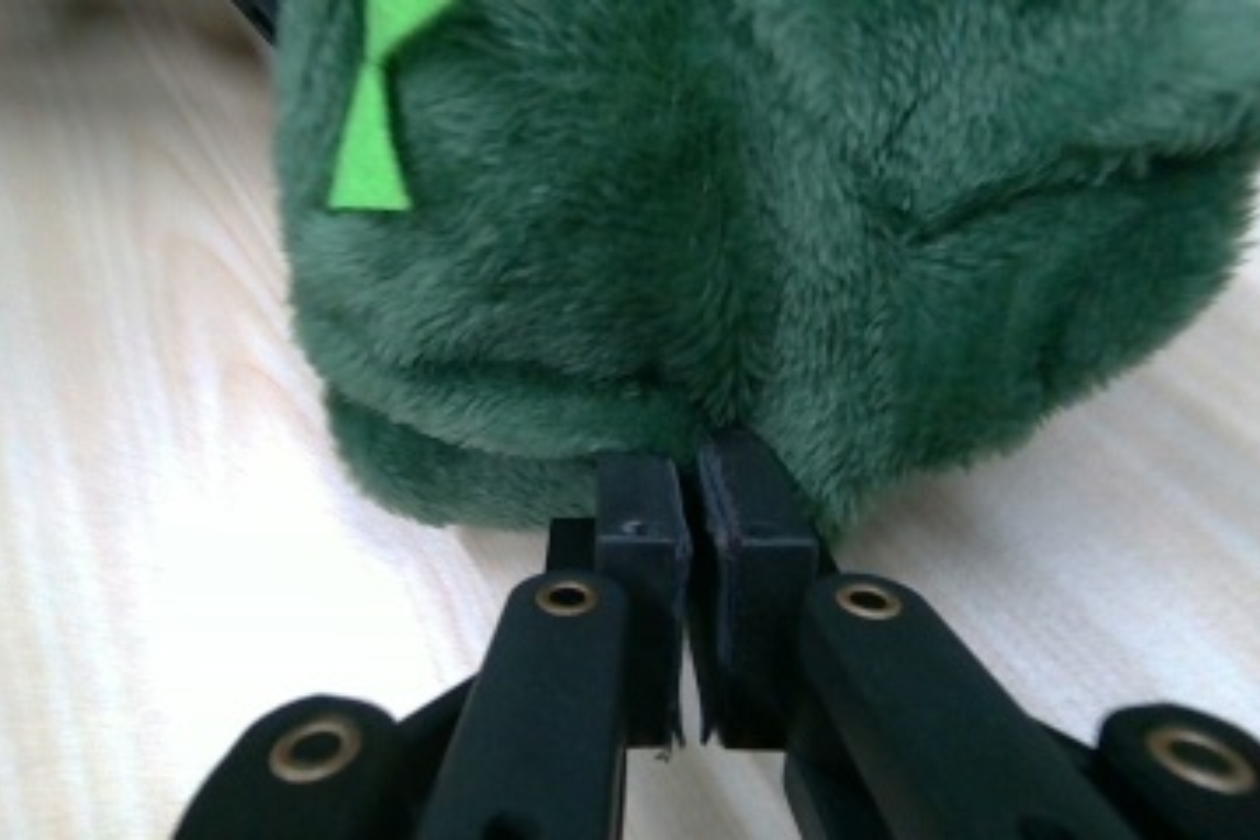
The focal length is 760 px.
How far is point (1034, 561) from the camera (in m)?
0.115
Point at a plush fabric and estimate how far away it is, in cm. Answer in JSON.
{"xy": [768, 211], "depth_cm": 8.0}
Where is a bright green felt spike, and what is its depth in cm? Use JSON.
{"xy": [372, 120], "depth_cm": 8.7}
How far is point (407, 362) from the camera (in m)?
0.084
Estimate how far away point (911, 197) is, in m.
0.077
